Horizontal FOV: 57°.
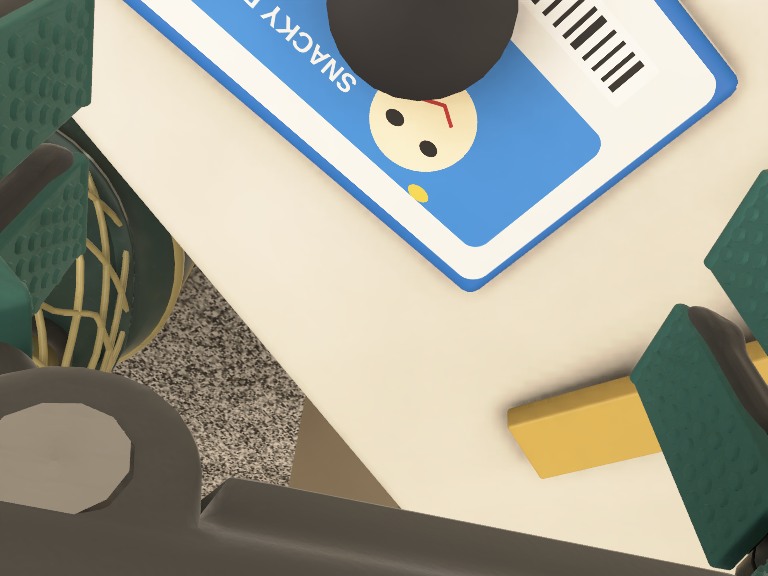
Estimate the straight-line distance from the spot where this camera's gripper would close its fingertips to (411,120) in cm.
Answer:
17.5

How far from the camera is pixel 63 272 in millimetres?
126

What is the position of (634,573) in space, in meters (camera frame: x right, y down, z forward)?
(0.017, 0.019, 0.048)

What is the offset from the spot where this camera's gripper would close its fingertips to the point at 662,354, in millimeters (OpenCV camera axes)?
(51, 27, 11)

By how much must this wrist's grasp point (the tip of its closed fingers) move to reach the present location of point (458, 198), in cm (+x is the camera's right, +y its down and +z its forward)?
(2.9, -2.6, 18.6)

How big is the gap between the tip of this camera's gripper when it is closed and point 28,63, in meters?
0.06

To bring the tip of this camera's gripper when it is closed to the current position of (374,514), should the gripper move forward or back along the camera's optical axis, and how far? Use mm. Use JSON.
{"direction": "back", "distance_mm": 82}

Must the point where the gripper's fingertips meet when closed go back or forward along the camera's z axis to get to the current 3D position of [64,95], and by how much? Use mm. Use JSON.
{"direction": "back", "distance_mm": 22}

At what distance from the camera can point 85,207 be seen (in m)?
0.13

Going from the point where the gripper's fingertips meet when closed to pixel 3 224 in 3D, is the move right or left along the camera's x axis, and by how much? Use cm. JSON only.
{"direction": "left", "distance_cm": 5.9}

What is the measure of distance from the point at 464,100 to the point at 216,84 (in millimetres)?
106

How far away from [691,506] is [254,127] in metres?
0.25

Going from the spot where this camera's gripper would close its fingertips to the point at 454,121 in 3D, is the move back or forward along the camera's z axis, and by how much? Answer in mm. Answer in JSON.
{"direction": "forward", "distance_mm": 165}

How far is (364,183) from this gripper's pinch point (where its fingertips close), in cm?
18.7

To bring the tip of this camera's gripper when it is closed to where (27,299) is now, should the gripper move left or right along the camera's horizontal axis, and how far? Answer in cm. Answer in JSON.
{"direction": "left", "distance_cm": 2.9}

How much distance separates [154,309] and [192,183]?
0.78m

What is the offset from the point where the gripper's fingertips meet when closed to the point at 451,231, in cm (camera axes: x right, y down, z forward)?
(2.7, -1.2, 19.6)

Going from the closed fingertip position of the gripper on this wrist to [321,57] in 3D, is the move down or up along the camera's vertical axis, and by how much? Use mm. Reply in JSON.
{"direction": "up", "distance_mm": 77}

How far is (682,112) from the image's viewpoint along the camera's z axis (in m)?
0.29

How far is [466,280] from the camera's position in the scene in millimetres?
339
